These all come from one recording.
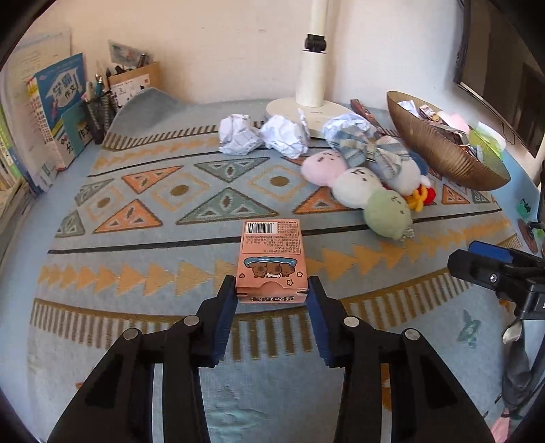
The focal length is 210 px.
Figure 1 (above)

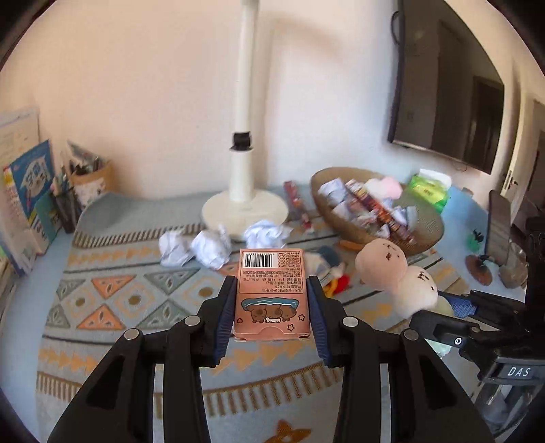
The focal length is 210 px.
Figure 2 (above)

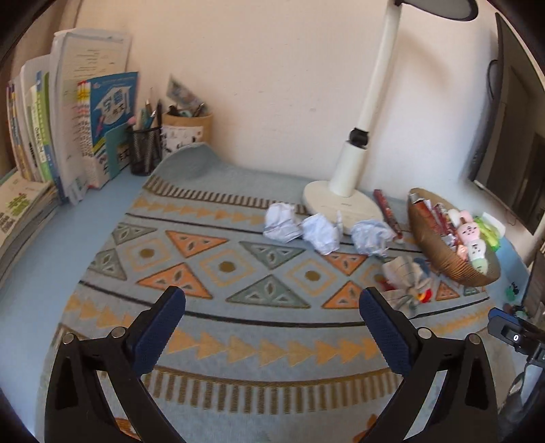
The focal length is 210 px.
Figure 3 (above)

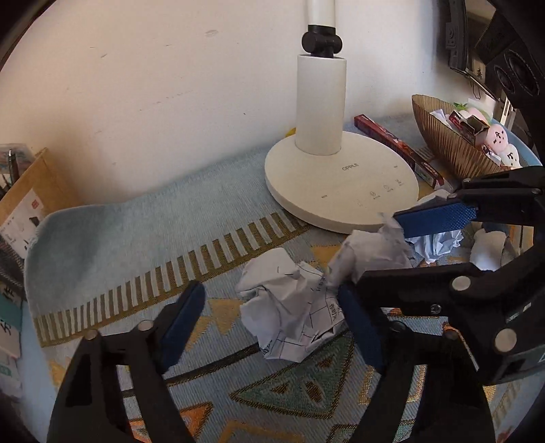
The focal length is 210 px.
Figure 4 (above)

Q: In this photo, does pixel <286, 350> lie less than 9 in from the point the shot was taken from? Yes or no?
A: Yes
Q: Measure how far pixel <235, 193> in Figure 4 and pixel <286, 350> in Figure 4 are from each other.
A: About 6 in.
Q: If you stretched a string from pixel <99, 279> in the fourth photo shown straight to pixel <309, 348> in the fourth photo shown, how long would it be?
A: About 7 in.
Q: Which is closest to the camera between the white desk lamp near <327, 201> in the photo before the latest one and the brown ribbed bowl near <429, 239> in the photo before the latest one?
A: The brown ribbed bowl is closer.
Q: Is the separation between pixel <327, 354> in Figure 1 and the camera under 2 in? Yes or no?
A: No
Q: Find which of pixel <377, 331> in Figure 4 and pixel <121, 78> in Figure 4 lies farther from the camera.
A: It's pixel <121, 78> in Figure 4.
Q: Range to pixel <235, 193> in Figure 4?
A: Estimated at 8 in.
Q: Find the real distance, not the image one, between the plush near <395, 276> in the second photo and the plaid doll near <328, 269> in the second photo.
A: 4 in or so.
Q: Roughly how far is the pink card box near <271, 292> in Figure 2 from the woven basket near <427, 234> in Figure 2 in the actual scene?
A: That's roughly 14 in.
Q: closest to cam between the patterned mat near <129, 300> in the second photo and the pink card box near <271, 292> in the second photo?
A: Should be the pink card box.
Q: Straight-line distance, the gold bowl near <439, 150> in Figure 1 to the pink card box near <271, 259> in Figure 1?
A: The distance is about 10 in.
